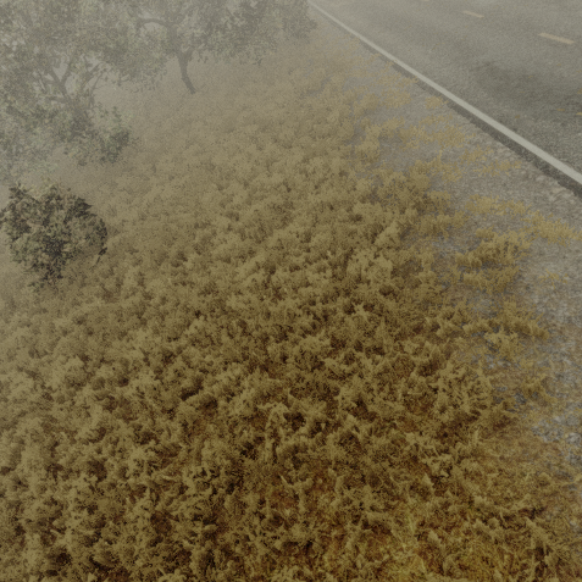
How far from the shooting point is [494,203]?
894 centimetres

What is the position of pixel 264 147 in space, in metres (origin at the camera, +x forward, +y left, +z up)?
(14.14, 1.03, 5.24)

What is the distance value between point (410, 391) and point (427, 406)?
363 millimetres

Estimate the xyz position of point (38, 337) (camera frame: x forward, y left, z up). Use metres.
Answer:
(10.34, 7.12, -1.30)

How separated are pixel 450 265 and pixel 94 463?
7.84 meters

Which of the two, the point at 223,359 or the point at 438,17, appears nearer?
the point at 223,359

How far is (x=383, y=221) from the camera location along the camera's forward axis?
937 cm

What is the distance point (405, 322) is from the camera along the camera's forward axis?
7578 millimetres

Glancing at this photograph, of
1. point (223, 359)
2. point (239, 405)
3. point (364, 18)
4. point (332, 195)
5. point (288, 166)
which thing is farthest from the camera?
point (364, 18)

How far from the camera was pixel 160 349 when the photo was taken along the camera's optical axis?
8431 millimetres

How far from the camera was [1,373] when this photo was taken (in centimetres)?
921

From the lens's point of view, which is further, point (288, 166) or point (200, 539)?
point (288, 166)

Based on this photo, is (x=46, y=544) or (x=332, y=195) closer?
(x=46, y=544)

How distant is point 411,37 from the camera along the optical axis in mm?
17104

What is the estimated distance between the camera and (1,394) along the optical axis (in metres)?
8.76

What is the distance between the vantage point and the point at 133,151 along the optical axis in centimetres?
1716

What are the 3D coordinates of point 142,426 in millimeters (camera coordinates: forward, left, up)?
(7389, 2931, -2646)

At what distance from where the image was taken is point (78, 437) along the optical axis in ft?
23.4

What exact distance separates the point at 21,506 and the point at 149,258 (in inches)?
251

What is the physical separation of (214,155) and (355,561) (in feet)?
45.1

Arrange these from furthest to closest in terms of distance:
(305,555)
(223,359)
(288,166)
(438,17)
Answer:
(438,17), (288,166), (223,359), (305,555)

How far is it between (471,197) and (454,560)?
7141mm

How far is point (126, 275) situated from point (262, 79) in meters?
14.3
